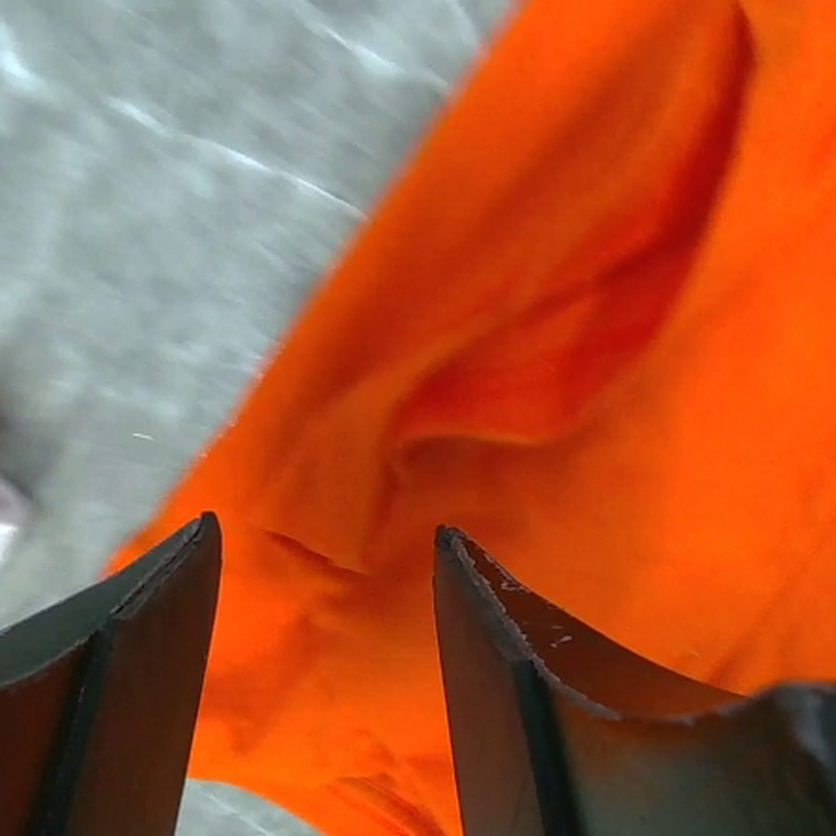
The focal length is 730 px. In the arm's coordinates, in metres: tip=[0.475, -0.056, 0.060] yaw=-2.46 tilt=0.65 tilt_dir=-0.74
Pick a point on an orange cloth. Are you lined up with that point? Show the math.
Orange cloth: at (633, 335)
Spot straight below the gripper: (344, 498)
Error right in the image ≈ 0.064 m
Error up in the image ≈ 0.039 m
Image right, in the arm's axes = (cos(yaw), sin(yaw)) = (cos(-2.46), sin(-2.46)) = (-0.777, -0.630)
Image up, in the arm's axes = (-sin(yaw), cos(yaw)) = (0.630, -0.777)
Move = error right × image right + error up × image up = 0.064 × (-0.777, -0.630) + 0.039 × (0.630, -0.777) = (-0.025, -0.071) m
Target = tip + move = (0.475, -0.056) + (-0.025, -0.071) = (0.450, -0.127) m
Distance to move = √((-0.025)² + (-0.071)²) = 0.075 m
Lined up (within 0.02 m)? 0.075 ≥ 0.02, so no
